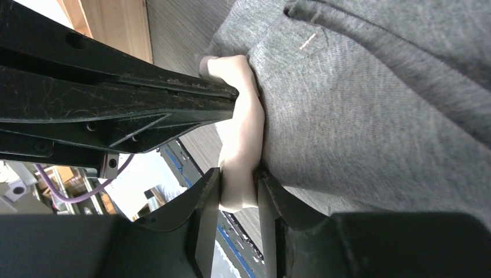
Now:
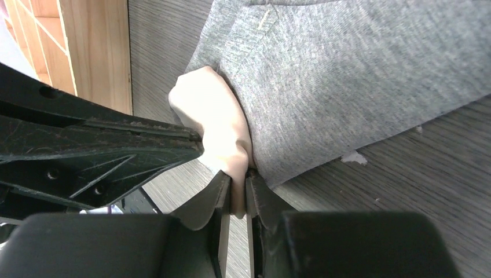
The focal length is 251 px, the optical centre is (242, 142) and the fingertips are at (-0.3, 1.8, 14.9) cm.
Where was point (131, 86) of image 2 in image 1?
[146, 10]
